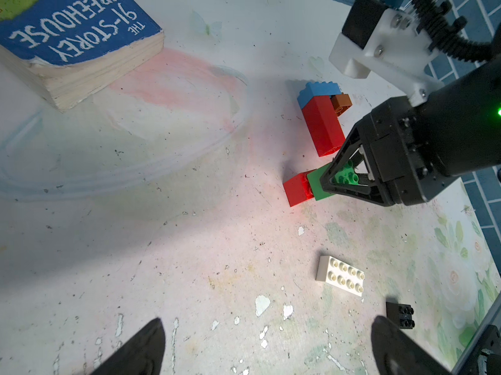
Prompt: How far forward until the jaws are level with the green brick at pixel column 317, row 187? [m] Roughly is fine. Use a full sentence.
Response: The forward offset of the green brick at pixel column 317, row 187 from the gripper's fingertips along the gripper's pointing direction is 0.16 m.

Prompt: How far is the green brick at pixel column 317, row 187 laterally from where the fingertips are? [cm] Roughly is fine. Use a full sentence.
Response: The lateral move that lines the hand up with the green brick at pixel column 317, row 187 is 6 cm to the right.

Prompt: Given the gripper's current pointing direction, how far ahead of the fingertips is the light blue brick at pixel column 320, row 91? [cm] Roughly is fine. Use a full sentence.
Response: The axial distance from the jaws to the light blue brick at pixel column 320, row 91 is 29 cm.

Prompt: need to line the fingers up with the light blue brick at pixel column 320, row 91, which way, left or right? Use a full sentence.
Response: The light blue brick at pixel column 320, row 91 is positioned to the gripper's right.

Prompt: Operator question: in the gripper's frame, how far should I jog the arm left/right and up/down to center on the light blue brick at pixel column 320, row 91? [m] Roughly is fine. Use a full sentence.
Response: The sideways and vertical offset from the gripper's axis to the light blue brick at pixel column 320, row 91 is 0.08 m to the right and 0.08 m up.

